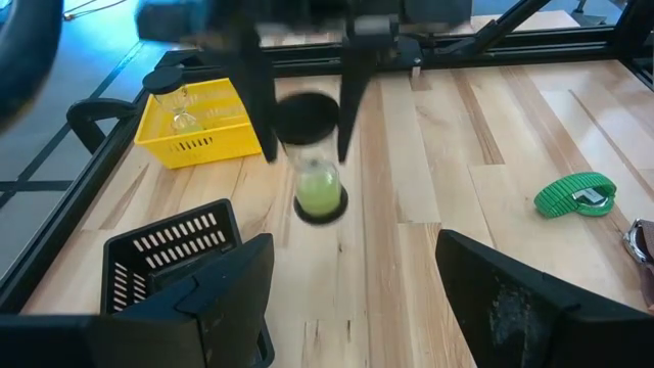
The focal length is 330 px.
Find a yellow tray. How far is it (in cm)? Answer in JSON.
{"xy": [226, 141], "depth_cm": 39.8}
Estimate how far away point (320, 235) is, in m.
0.338
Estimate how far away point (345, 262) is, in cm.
31.6
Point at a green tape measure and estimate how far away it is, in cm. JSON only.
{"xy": [579, 193], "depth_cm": 33.3}
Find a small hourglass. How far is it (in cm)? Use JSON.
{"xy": [165, 85], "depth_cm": 36.8}
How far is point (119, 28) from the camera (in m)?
3.038
